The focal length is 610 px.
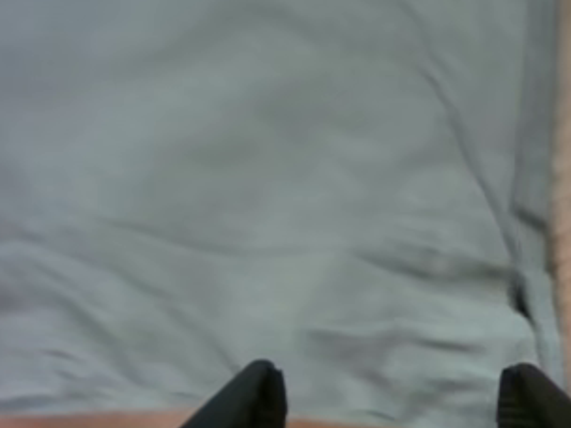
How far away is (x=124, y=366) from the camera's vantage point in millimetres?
458

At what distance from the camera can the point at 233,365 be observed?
1.247ft

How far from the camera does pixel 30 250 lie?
416 mm

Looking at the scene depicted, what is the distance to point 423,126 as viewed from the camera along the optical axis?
0.672ft

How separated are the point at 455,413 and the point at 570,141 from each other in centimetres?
17.2

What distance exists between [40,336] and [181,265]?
0.193 meters

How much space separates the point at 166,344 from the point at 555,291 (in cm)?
26.1

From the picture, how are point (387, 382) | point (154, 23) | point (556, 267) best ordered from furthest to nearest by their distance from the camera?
point (387, 382), point (154, 23), point (556, 267)

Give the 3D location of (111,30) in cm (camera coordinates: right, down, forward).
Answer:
(-6.8, -7.3, 25.3)

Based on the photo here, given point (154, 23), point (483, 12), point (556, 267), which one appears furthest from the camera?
point (154, 23)

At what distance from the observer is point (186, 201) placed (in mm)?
300

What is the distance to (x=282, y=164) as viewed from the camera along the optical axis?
0.252 meters

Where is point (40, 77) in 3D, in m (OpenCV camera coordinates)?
(-0.110, -0.063, 0.297)

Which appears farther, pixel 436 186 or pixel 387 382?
pixel 387 382

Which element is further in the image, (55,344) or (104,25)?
(55,344)

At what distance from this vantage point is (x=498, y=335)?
25.0 cm

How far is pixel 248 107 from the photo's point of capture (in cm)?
24.2

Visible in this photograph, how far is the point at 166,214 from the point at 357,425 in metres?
0.161

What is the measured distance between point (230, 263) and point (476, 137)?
0.514ft

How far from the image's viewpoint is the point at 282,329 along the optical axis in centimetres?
32.9

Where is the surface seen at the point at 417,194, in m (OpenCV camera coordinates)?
(0.050, -0.007, 0.225)

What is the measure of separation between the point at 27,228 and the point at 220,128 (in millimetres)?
194
